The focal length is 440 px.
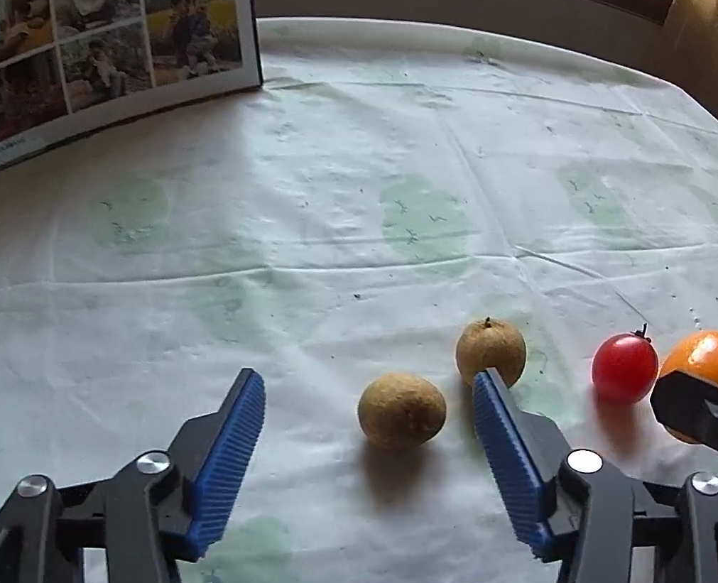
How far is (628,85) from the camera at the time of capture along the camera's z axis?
16.53 inches

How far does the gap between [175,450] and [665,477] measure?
176 mm

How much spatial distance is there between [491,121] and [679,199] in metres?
0.162

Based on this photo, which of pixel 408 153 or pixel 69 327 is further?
pixel 408 153

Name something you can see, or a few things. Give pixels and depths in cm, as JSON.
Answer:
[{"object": "photo collage board", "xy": [75, 51], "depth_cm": 21.9}, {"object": "white tablecloth", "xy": [370, 199], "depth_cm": 22.5}, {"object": "small red tomato", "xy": [623, 368], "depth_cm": 14.6}]

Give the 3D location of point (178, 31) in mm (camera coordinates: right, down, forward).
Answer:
(-129, -181, 250)

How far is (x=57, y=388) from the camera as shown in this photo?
0.140 metres

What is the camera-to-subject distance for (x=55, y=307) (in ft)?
0.536

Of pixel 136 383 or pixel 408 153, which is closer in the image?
pixel 136 383

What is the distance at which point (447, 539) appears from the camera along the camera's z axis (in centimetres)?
12.2

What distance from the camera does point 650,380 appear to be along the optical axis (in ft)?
0.472

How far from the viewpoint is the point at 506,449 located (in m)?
0.090

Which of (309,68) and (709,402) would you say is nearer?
(709,402)

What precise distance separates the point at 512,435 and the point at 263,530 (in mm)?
82

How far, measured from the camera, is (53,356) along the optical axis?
5.85 inches

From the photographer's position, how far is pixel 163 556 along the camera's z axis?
55mm

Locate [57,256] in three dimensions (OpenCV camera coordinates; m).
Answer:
(-0.152, -0.015, 0.182)

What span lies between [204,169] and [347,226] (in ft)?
0.308
